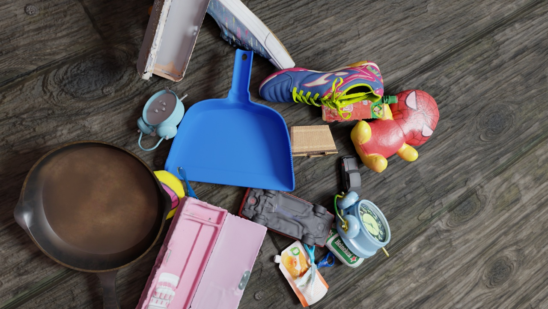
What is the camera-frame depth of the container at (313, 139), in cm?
80.6
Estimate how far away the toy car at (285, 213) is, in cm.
78.9
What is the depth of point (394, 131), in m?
0.811
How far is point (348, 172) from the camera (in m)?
0.837
